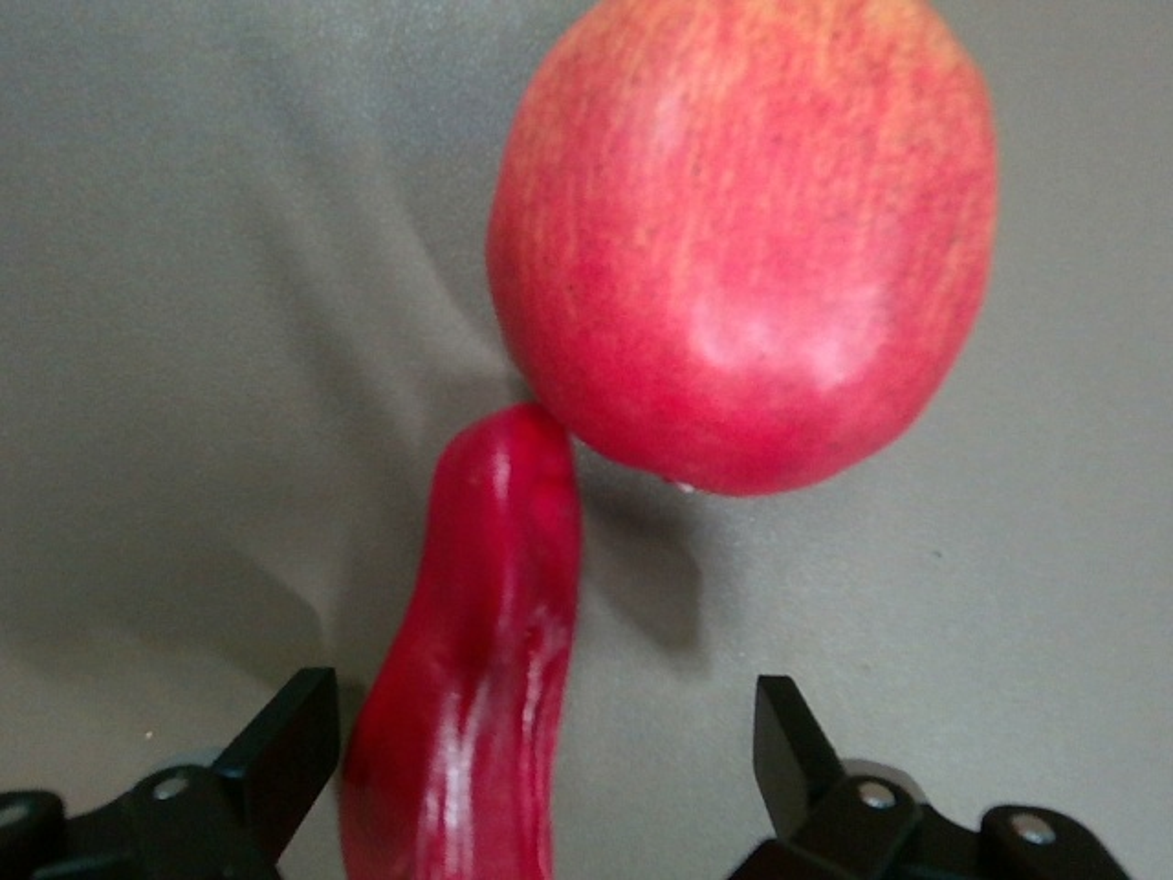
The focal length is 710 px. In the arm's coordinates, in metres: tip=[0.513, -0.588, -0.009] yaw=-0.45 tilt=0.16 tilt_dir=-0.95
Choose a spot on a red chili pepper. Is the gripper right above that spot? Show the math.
Red chili pepper: pixel (468, 697)
Spot straight below the gripper: (547, 716)
Gap right in the image: about -0.017 m
Gap up in the image: about 0.023 m
Image right, in the arm's axes = (cos(yaw), sin(yaw)) = (cos(-0.45), sin(-0.45)) = (0.900, -0.435)
Image up, in the arm's axes = (-sin(yaw), cos(yaw)) = (0.435, 0.900)
Move = gap right * image right + gap up * image up = -0.017 * (0.900, -0.435) + 0.023 * (0.435, 0.900) = (-0.005, 0.028) m
New position = tip + move = (0.513, -0.588) + (-0.005, 0.028) = (0.508, -0.560) m
Length of the move = sqrt((-0.005)^2 + 0.028^2) = 0.028 m
Lined up (within 0.02 m)? 0.028 >= 0.02, so no
